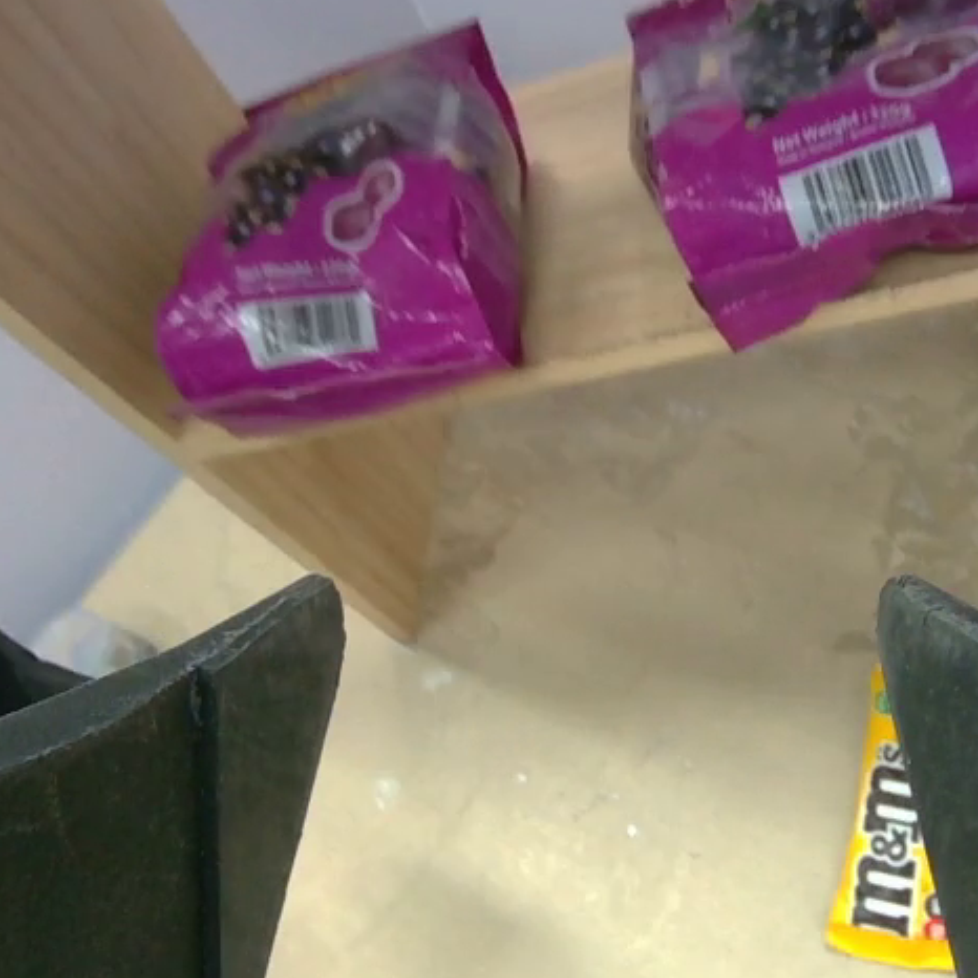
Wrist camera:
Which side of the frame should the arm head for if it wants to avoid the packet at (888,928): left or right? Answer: left
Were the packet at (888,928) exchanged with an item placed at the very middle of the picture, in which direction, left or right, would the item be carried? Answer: right
